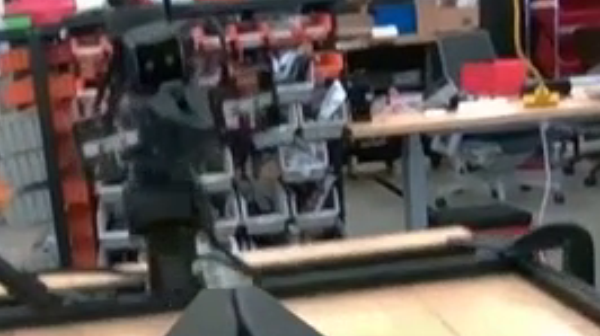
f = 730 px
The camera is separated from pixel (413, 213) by 10.3ft.
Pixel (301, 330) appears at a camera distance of 0.3ft.
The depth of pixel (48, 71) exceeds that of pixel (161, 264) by 5.5ft.
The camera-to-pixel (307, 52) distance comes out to 7.6ft.
